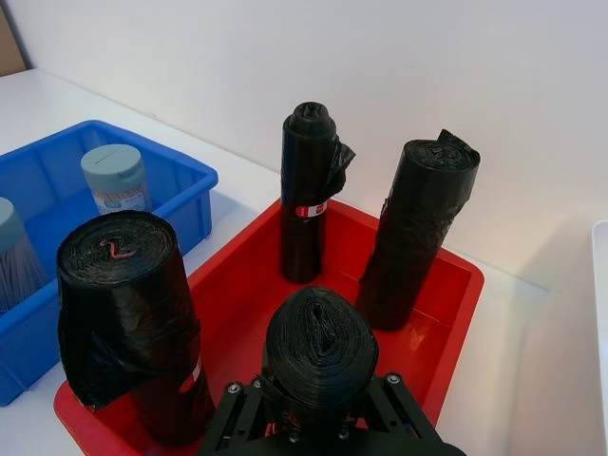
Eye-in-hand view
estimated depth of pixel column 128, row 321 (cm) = 14.8
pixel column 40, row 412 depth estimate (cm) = 25.2
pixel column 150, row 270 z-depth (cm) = 14.1
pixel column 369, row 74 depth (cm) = 34.7
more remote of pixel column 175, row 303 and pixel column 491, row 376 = pixel column 491, row 376
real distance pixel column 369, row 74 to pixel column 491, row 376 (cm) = 28.2
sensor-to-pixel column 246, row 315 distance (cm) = 31.7
